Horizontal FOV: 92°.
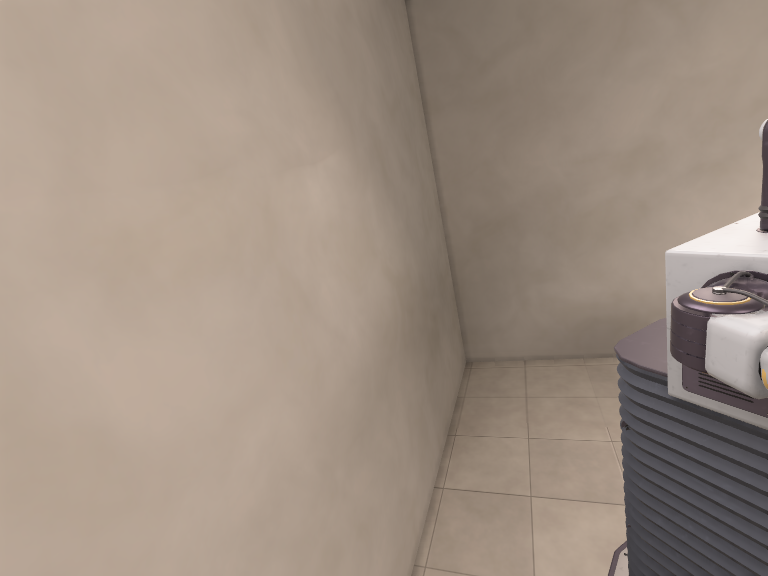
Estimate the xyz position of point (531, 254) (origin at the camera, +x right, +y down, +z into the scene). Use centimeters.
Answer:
(103.4, -23.5, 260.3)

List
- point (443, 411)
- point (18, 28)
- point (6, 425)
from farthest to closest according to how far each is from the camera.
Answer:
point (443, 411) > point (18, 28) > point (6, 425)

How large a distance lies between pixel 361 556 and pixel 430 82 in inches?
102.42

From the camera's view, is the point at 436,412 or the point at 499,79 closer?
the point at 436,412

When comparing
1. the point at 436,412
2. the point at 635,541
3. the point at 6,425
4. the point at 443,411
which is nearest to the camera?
the point at 6,425

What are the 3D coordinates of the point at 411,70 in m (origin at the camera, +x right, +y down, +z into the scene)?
(0.174, -1.380, 2.357)

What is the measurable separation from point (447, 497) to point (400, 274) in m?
1.09

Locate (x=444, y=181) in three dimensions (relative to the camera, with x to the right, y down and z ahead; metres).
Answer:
(0.431, -0.759, 2.645)

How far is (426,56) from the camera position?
244.5 centimetres

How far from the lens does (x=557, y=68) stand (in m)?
2.24

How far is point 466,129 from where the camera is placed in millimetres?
2499

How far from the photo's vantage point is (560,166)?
2386 millimetres

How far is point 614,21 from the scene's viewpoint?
2090 millimetres

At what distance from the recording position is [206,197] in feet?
2.33

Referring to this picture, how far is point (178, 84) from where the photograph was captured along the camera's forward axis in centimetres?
67.7

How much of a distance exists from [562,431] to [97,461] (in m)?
2.13

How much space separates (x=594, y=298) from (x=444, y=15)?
209.6 centimetres

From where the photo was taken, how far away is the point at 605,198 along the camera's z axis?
2.36 metres

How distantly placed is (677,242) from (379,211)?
198.7 centimetres

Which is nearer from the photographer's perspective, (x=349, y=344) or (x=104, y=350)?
(x=104, y=350)

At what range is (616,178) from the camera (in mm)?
2308

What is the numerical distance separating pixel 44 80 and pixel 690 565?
1.46 m
